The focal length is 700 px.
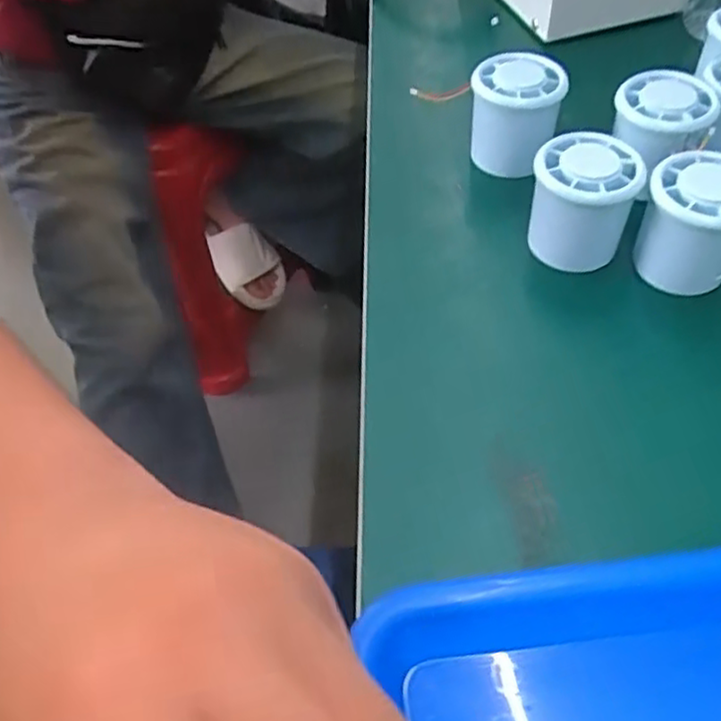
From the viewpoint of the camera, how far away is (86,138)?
0.845 m

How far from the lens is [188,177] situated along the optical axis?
983 millimetres

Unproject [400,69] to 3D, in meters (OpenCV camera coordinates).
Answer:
(0.032, -0.231, 0.548)

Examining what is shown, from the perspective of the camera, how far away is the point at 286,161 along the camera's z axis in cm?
95.0

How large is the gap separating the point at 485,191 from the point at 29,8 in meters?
0.608

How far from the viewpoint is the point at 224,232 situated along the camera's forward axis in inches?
43.24

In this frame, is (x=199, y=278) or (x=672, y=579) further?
(x=199, y=278)

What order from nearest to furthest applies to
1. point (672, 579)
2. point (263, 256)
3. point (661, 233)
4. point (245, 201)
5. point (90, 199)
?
1. point (672, 579)
2. point (661, 233)
3. point (90, 199)
4. point (245, 201)
5. point (263, 256)

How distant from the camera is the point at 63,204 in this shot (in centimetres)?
83.9

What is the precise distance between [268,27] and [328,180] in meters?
0.216

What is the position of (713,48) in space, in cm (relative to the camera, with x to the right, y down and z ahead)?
(23.2, -20.5, 44.9)

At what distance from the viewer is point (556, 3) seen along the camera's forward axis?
52.5 centimetres

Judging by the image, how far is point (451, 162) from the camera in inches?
18.23

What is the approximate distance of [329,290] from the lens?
1.421 meters

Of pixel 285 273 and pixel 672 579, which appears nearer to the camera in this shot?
pixel 672 579

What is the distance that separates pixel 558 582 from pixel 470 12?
20.30 inches

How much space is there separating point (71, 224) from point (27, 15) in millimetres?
228

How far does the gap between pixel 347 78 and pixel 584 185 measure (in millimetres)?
579

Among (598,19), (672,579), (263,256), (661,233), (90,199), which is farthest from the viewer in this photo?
(263,256)

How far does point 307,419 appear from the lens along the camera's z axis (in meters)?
1.082

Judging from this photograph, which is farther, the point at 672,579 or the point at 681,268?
the point at 681,268

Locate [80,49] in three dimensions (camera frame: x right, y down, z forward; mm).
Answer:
(-311, -345, 779)

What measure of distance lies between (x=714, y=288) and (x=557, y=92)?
0.484 feet
